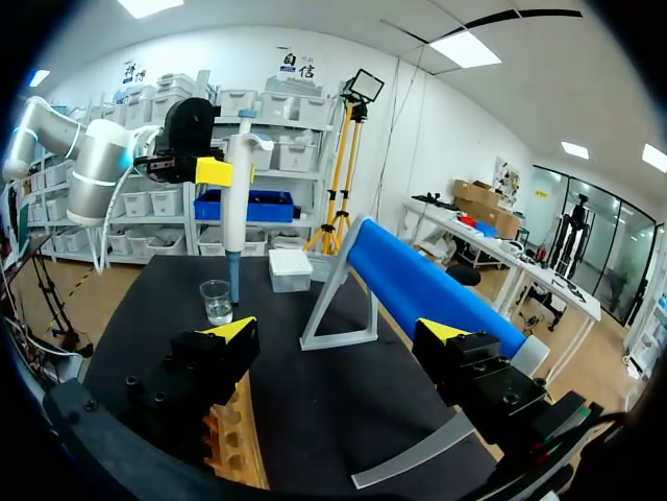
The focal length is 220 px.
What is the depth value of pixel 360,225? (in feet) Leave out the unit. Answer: 1.1
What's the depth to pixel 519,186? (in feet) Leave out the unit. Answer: 11.6
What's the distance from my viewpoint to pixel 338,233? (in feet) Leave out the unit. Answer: 6.8
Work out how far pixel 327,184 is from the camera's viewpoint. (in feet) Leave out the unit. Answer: 5.9
